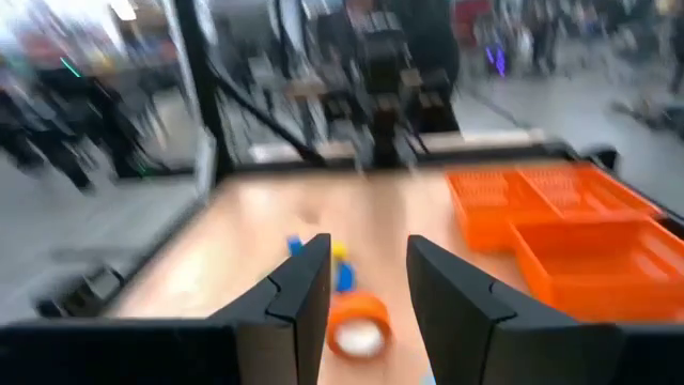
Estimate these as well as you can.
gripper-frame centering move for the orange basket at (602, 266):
right by 295 millimetres / down by 166 millimetres
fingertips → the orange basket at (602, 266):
420 millimetres
